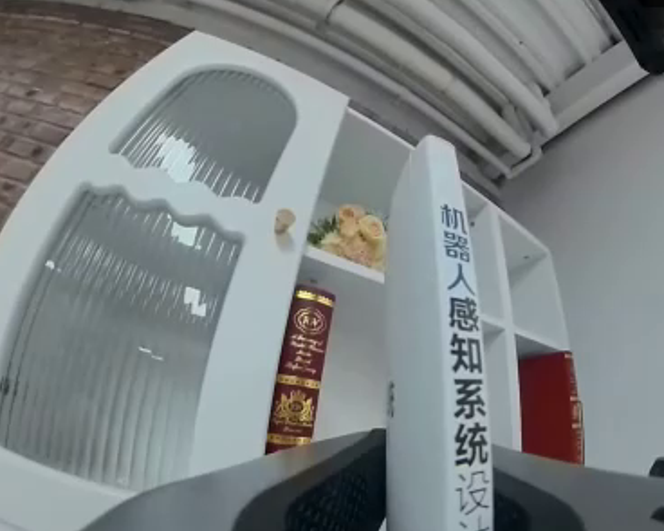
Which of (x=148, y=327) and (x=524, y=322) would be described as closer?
(x=148, y=327)

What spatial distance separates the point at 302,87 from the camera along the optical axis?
1.400ft

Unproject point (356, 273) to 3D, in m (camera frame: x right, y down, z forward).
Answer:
(0.030, 0.010, 0.338)

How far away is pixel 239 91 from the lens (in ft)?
1.25

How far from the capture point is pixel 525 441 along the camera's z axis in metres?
0.43

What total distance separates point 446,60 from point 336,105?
3.427 ft

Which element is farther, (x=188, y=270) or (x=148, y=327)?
(x=188, y=270)

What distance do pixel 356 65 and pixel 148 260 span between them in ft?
3.49

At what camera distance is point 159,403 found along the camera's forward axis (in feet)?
0.64

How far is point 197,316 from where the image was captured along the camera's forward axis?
237 millimetres

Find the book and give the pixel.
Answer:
(442, 376)

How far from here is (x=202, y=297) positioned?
0.25 meters

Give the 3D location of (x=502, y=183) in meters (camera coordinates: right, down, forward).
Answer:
(0.958, -0.505, 1.354)

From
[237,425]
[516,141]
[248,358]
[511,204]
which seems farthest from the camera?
[511,204]

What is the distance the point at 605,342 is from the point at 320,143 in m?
1.05

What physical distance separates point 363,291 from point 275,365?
171mm

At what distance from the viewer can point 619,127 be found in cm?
74.5

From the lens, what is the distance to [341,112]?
0.44 meters
